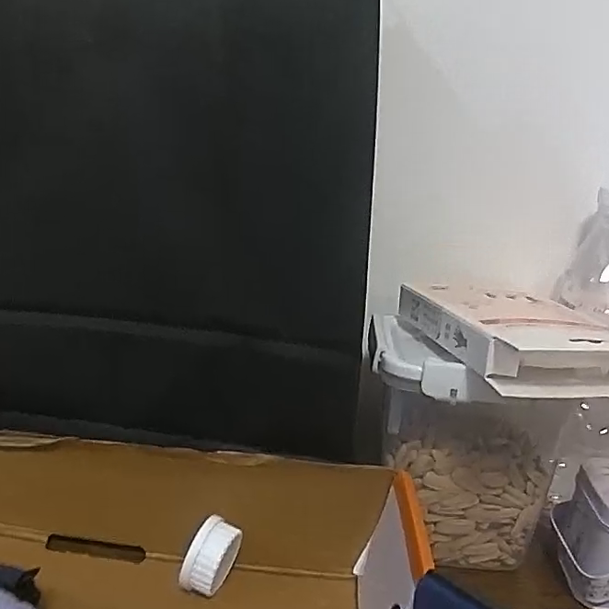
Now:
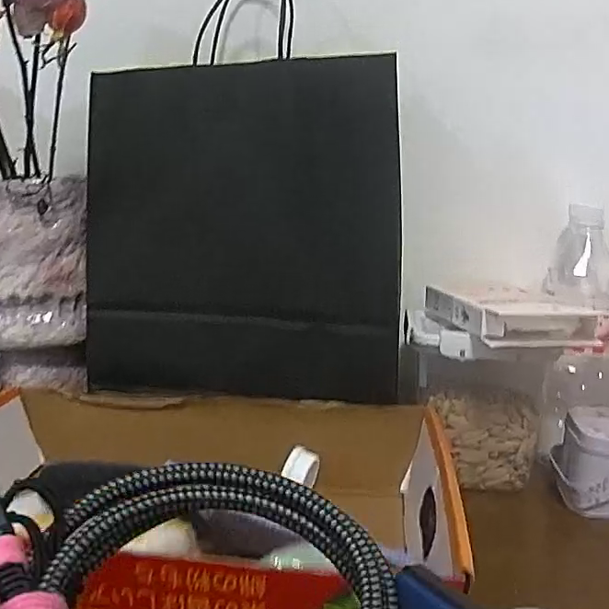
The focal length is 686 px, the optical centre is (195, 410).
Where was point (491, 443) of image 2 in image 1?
[481, 512]
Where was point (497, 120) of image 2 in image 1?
[507, 71]
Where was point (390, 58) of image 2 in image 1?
out of view
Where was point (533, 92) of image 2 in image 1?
[556, 38]
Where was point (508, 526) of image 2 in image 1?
out of view
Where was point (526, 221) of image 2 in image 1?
[538, 205]
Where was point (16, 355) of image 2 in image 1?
out of view
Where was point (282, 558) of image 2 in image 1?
out of view
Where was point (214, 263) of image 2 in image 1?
[106, 249]
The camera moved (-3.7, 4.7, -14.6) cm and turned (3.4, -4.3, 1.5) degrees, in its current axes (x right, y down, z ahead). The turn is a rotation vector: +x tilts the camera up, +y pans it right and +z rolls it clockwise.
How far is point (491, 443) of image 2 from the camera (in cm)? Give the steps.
In image 1: (481, 512)
Lens distortion: too large to triangulate
Estimated depth ≈ 48.4 cm
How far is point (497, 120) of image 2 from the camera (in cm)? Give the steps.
In image 1: (507, 71)
Lens distortion: too large to triangulate
Estimated depth ≈ 50.6 cm
